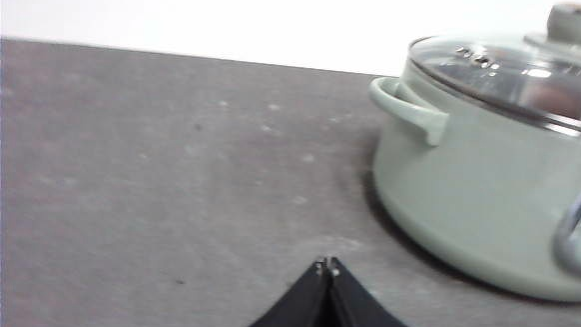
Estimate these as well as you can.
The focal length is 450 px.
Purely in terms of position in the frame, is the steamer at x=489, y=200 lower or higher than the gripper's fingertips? higher
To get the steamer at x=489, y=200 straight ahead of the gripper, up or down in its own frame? down
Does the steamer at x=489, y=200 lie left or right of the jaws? right
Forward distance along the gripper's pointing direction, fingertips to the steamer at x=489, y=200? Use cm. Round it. 16 centimeters
